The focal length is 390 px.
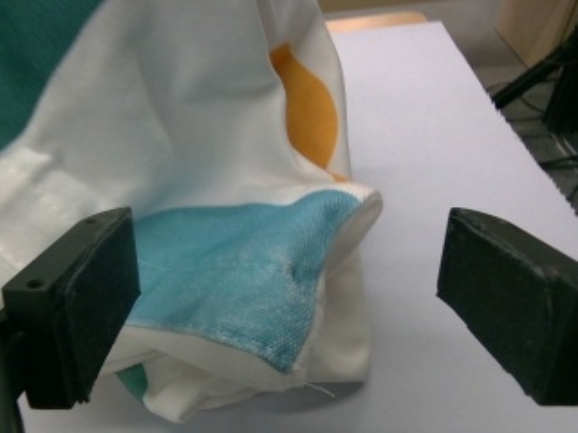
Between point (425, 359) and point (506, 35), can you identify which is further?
point (506, 35)

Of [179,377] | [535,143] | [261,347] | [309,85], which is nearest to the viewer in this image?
[261,347]

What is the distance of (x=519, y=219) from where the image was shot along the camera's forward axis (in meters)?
0.208

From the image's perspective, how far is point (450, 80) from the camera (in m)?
0.315

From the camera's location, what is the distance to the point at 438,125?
0.900 feet

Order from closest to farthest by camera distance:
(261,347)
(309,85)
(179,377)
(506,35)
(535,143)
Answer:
(261,347), (179,377), (309,85), (535,143), (506,35)

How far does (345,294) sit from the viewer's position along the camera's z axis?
171 millimetres

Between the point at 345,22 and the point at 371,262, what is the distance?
0.379 meters

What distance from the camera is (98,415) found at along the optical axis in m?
0.160

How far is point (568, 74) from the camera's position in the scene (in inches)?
49.01

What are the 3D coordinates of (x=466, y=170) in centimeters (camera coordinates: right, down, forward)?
(10.5, -2.7, 23.9)

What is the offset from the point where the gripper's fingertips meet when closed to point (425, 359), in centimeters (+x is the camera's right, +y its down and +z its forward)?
(5.2, 5.1, 4.8)

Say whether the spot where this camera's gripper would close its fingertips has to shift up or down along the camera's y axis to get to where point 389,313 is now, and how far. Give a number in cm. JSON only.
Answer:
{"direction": "down", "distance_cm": 3.7}

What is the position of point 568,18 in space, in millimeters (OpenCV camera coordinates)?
(979, -696, 1431)

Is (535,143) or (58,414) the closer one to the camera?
(58,414)

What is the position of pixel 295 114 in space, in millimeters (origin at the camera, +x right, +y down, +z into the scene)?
(3, -51, 198)

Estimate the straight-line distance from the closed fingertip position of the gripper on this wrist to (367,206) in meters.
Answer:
0.030

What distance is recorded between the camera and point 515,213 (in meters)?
0.210

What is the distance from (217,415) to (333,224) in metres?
0.093

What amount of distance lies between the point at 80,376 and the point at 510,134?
0.273m

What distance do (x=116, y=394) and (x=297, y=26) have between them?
0.188 meters

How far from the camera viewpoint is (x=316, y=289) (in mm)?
108

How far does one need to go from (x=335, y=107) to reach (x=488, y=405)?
0.465 feet

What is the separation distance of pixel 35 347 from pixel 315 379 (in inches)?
4.48

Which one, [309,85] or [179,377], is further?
[309,85]

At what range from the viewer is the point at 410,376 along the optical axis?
0.157 m

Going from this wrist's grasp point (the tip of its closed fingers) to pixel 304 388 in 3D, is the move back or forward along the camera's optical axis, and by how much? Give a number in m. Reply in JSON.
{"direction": "forward", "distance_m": 0.045}
